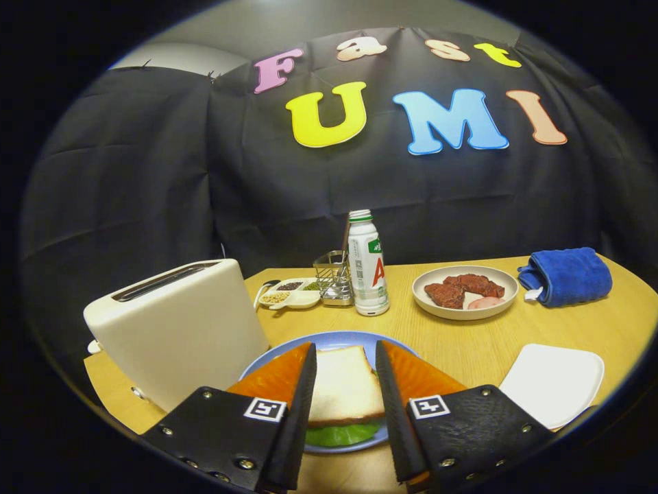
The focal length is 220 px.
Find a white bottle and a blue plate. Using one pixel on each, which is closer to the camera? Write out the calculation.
White bottle: at (364, 242), depth ≈ 35.0 cm
Blue plate: at (330, 340), depth ≈ 27.0 cm
Compare the depths: 27.0 < 35.0
Answer: blue plate
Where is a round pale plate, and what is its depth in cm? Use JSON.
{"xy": [434, 276], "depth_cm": 45.2}
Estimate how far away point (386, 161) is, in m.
0.63
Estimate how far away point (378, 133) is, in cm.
60.9
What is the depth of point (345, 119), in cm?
62.7
